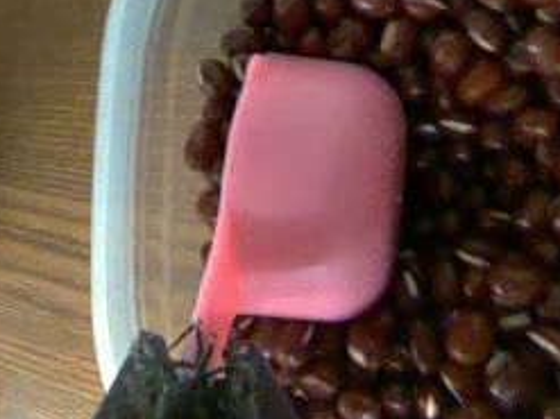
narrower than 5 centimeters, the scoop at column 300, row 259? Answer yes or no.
yes
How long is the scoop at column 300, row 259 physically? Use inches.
approximately 1.6 inches
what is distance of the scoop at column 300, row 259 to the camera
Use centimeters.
approximately 10.7 centimeters
